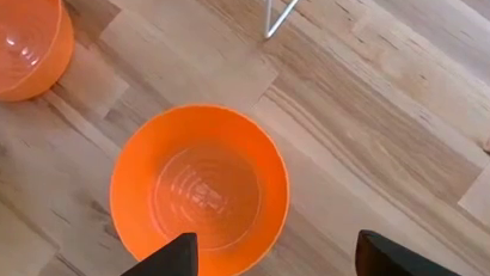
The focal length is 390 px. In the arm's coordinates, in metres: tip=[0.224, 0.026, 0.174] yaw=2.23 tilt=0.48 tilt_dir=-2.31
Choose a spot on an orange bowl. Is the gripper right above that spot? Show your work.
Orange bowl: at (200, 192)
Going straight down, the gripper lands at: (282, 234)
Gap right in the picture ≈ -0.062 m
Gap up in the picture ≈ 0.031 m
Picture right, in the arm's axes = (cos(yaw), sin(yaw)) = (cos(2.23), sin(2.23)) = (-0.612, 0.790)
Picture up, in the arm's axes = (-sin(yaw), cos(yaw)) = (-0.790, -0.612)
Move = gap right × picture right + gap up × picture up = -0.062 × (-0.612, 0.790) + 0.031 × (-0.790, -0.612) = (0.013, -0.068) m
Target = tip + move = (0.224, 0.026) + (0.013, -0.068) = (0.237, -0.042) m
Length of the move = √(0.013² + (-0.068)²) = 0.069 m
Lined up (within 0.02 m)? 0.069 ≥ 0.02, so no
